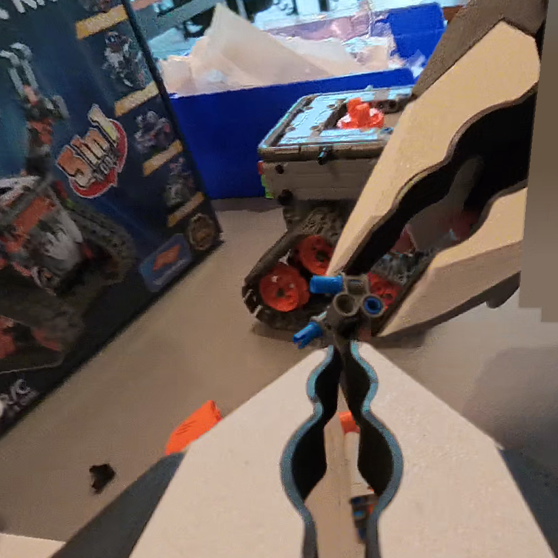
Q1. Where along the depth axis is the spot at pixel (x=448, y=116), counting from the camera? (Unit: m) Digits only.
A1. 0.170

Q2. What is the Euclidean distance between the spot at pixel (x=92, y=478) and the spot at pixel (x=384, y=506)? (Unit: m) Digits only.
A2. 0.281

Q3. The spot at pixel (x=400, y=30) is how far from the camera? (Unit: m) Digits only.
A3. 0.643

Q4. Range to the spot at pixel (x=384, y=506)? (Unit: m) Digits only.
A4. 0.077

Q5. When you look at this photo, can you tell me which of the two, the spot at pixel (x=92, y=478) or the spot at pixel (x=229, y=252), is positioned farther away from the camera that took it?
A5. spot at pixel (x=229, y=252)

